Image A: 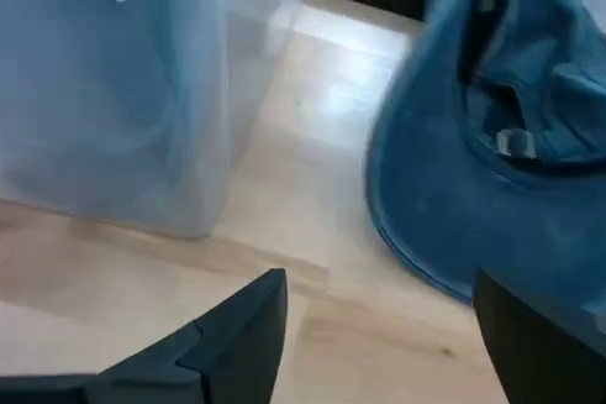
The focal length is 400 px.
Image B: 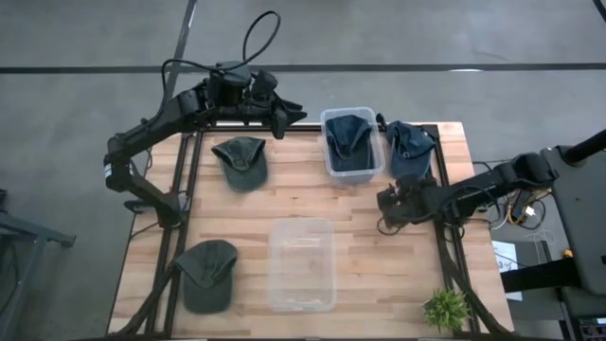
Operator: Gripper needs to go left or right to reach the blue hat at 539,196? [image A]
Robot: right
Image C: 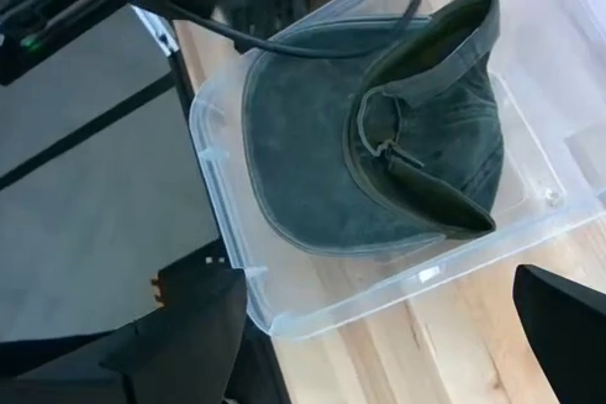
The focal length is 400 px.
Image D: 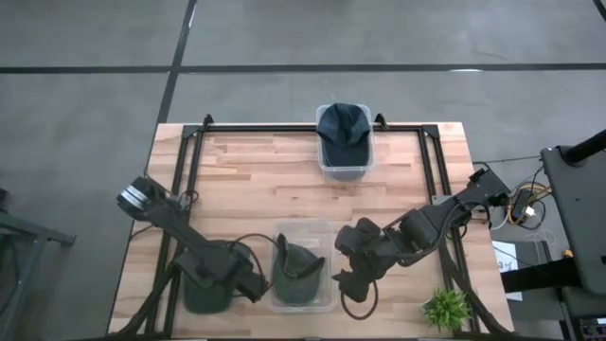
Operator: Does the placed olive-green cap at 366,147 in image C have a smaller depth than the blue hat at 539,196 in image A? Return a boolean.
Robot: false
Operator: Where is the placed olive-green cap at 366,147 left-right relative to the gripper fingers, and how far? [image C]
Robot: left: 1 millimeter
